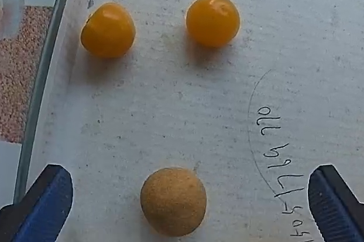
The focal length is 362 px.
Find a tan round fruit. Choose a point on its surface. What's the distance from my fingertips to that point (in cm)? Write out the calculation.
Where the fingertips would meet: at (190, 166), depth ≈ 13.1 cm
Tan round fruit: at (173, 202), depth ≈ 11.9 cm
Ahead = object depth - fingertip depth = 11.9 - 13.1 = -1.2 cm
Right of the fingertips ≈ -0.6 cm
Down from the fingertips ≈ 1.0 cm
Distance = √(ahead² + right² + down²) = √((-1.2)² + (-0.6)² + 1.0²) = 1.7 cm
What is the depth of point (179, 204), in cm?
11.9
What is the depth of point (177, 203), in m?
0.119
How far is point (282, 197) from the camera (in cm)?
14.0
